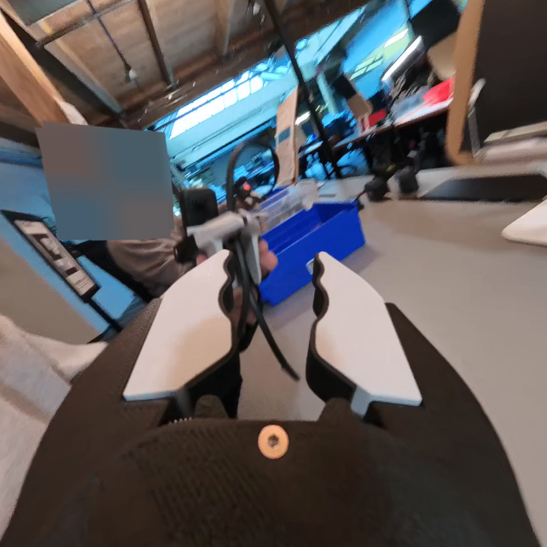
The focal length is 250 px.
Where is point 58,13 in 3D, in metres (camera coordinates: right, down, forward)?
(-2.429, -2.963, 2.783)

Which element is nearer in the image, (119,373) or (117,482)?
(117,482)

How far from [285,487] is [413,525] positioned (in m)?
0.021

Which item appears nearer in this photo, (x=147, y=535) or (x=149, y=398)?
(x=147, y=535)

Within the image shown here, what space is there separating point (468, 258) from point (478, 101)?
0.699 feet

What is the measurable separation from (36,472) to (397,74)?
8.392 ft

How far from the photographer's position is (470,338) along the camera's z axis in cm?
28.1

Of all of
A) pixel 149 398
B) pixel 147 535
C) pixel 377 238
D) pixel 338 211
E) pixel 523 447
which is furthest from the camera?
pixel 338 211

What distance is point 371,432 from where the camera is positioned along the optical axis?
0.174 ft

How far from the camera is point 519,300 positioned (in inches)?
11.35

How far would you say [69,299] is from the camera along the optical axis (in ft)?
11.843

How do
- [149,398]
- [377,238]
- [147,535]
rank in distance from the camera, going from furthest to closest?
[377,238] → [149,398] → [147,535]

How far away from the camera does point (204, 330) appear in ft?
0.265

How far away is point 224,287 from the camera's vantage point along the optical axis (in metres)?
0.101

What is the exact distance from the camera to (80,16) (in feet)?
9.516

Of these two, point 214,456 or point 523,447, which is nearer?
point 214,456

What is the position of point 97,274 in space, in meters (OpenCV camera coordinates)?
(-3.043, -0.012, 4.377)

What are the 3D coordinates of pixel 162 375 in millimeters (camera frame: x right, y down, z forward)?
(-29, 27, 68)

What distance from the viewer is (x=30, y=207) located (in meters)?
3.927

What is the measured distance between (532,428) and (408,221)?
0.458 m

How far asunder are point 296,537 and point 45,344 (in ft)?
1.440

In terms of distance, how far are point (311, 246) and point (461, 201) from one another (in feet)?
1.098

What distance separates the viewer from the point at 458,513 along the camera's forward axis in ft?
0.141
